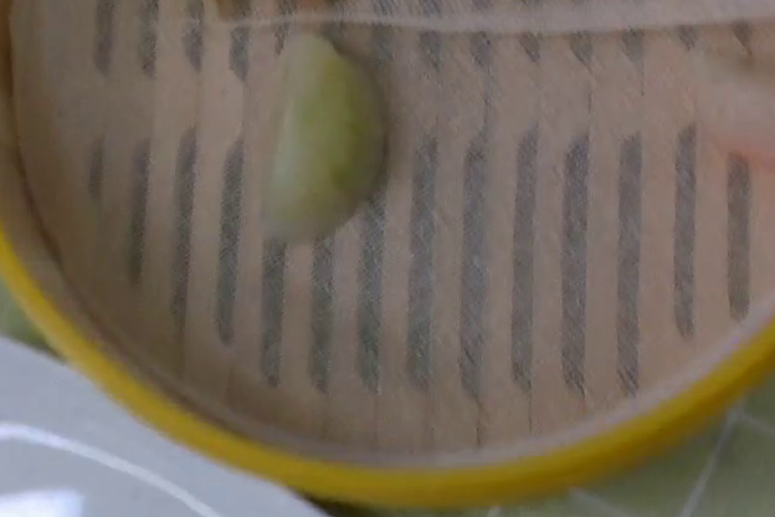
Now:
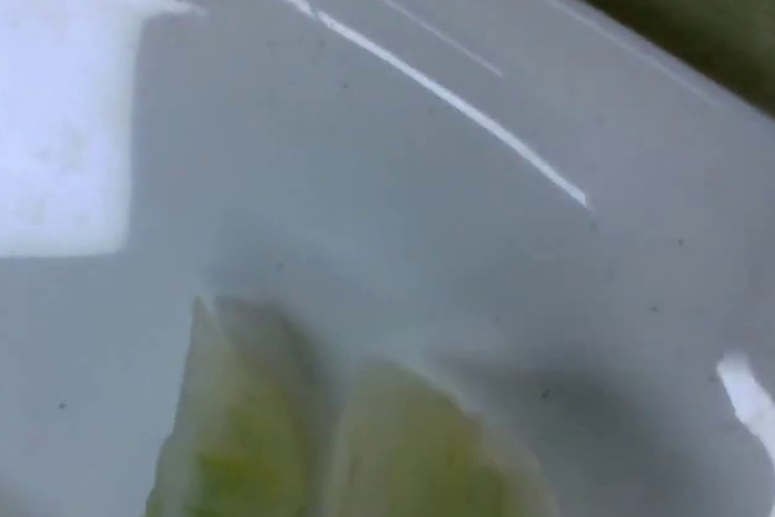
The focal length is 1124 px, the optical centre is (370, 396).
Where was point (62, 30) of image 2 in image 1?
out of view
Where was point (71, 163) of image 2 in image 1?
out of view
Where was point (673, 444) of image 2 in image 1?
out of view
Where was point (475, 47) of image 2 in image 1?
out of view
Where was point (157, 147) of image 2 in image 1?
out of view
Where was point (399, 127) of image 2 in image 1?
out of view
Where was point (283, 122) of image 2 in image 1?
out of view
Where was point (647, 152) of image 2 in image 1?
out of view
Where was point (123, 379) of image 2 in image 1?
out of view
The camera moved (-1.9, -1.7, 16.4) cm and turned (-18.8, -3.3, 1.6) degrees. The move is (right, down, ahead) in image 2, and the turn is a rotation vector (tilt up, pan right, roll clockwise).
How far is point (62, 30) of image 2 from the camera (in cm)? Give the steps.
Same point in image 1: out of view, so can't triangulate
Estimated depth ≈ 16.3 cm
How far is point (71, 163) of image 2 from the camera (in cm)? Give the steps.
Same point in image 1: out of view, so can't triangulate
Estimated depth ≈ 16.8 cm
